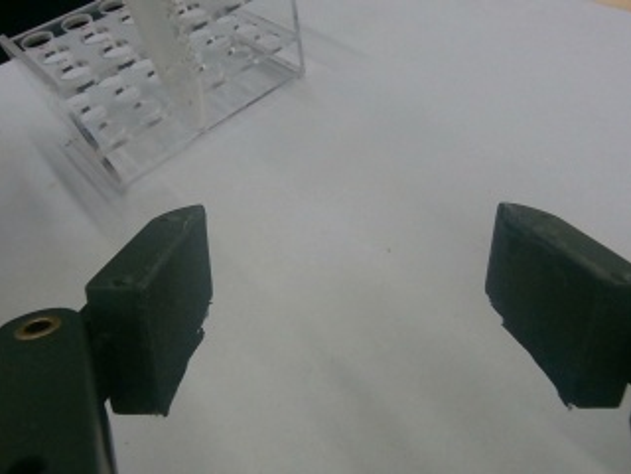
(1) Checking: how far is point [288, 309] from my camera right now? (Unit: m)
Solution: 0.200 meters
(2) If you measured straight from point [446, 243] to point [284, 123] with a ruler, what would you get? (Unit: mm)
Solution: 135 millimeters
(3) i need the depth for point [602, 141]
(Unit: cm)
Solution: 24.2 centimeters
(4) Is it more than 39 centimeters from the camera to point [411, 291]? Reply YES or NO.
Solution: NO
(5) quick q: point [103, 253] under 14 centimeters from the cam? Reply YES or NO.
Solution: NO
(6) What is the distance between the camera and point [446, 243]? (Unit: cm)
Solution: 21.2 centimeters
